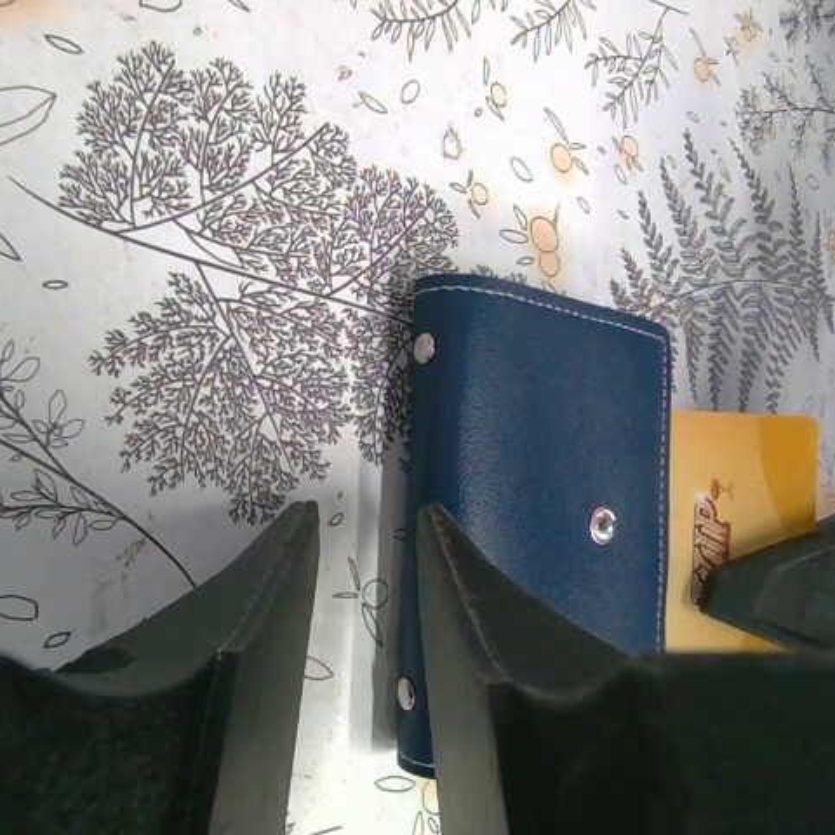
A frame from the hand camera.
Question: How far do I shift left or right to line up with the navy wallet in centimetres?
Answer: 3.7 to the right

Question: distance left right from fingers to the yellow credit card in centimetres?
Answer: 9.5 to the right

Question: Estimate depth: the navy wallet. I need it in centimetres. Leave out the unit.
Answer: 16.3

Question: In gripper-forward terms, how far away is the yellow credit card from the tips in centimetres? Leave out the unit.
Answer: 3.5

